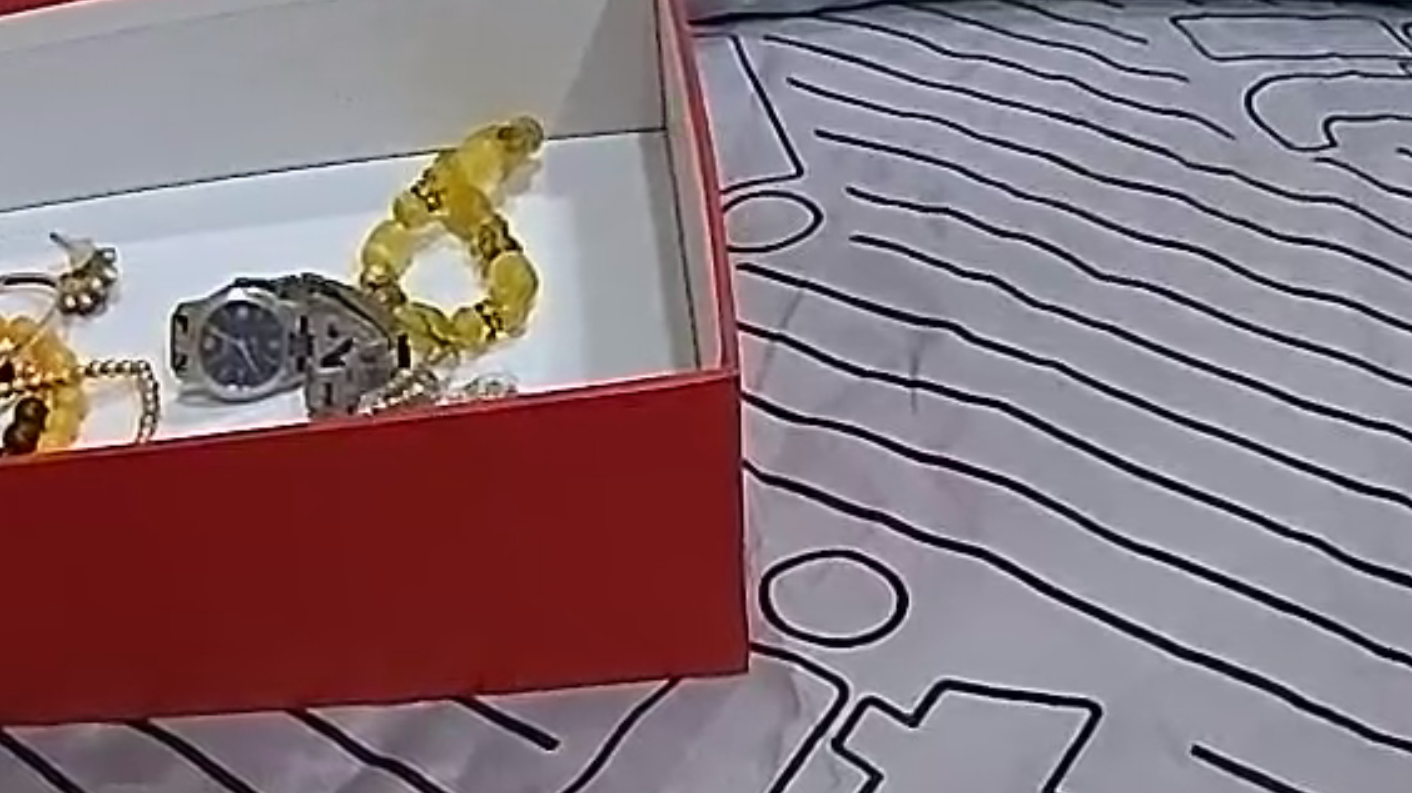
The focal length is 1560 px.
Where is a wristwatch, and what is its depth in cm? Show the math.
Position in the image: (261, 336)
Endpoints: (171, 345), (406, 345)
Apparent span = 406 - 171 = 235 px
True span ≈ 5.0 cm
Depth = focal length × true span / apparent span = 1560 × 5.0 / 235 = 33.2 cm
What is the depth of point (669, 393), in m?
0.219
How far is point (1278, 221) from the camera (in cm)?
34.1
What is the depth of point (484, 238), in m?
0.351
